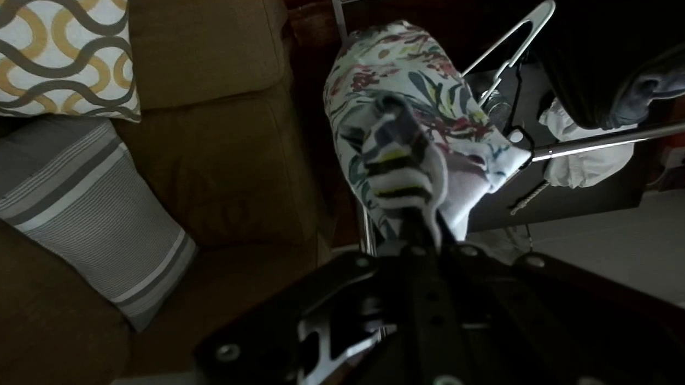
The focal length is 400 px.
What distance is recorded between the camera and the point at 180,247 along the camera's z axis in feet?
4.20

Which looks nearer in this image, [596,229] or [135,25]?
[135,25]

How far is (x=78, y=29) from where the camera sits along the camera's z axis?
29.55 inches

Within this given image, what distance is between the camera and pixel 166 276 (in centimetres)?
124.2

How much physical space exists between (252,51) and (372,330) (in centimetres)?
90.5

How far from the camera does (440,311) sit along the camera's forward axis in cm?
9.2

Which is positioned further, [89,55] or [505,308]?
[89,55]

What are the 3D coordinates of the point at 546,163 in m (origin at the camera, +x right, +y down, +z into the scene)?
(0.595, -0.086, 1.164)

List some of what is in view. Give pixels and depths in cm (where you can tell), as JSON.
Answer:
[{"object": "visible rail", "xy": [595, 144], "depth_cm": 64.0}, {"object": "cloth", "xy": [387, 76]}]

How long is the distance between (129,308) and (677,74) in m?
1.42

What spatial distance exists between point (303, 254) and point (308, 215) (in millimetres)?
133

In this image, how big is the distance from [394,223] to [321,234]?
127.7 centimetres

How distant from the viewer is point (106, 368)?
1172mm

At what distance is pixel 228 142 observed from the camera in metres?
1.08

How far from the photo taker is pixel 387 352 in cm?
8.8

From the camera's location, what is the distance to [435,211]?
158 mm

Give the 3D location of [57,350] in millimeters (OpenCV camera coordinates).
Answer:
(-748, 416, 1060)
